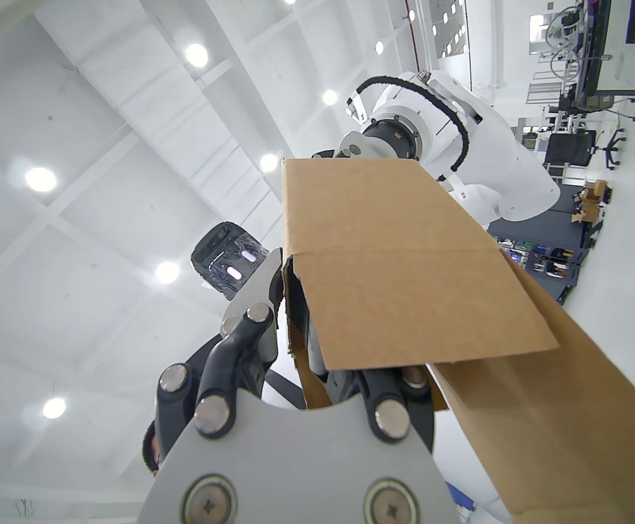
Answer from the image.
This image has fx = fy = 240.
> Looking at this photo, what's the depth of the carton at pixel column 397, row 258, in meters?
Somewhere near 0.091 m.
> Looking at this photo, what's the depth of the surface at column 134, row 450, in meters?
Somewhere near 3.899 m.
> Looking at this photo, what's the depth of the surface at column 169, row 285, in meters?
Somewhere near 3.609 m.
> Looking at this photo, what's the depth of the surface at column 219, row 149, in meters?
Somewhere near 3.475 m.
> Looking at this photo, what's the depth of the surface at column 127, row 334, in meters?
Somewhere near 3.602 m.
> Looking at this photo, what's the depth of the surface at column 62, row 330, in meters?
Somewhere near 3.263 m.
